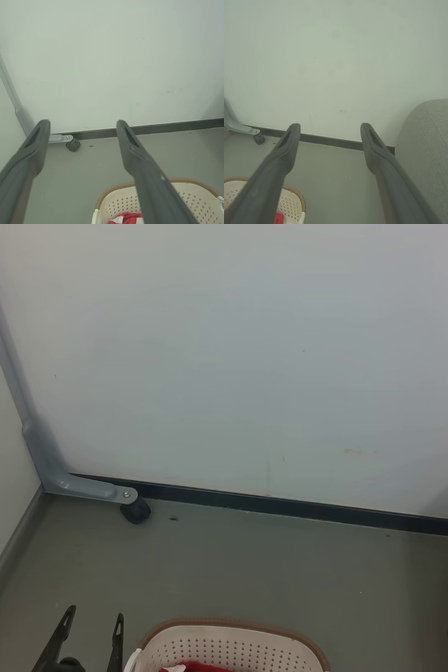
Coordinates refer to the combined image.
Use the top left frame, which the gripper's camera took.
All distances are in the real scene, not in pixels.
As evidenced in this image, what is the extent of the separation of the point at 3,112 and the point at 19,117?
9.1 cm

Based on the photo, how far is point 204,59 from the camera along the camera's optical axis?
0.633 m

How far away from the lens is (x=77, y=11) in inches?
19.80

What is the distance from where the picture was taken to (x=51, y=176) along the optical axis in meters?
0.609

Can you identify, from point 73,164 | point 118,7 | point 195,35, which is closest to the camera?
point 118,7

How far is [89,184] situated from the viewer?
58.6 cm

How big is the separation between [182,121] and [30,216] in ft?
2.316

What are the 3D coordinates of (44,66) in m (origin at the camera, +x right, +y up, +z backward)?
(-0.242, 0.169, -0.577)

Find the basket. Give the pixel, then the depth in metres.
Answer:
[191,197], 0.456 metres

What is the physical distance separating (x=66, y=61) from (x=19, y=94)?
0.243 meters

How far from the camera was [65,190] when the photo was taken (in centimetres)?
56.1

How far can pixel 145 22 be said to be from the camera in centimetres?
54.6

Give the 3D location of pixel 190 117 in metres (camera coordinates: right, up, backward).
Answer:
(0.335, -0.022, -0.768)

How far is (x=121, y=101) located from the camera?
27.20 inches

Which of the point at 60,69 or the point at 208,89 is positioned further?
the point at 208,89

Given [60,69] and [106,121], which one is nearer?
[60,69]

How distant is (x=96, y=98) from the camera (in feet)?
2.204

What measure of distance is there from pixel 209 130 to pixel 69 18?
28.75 inches
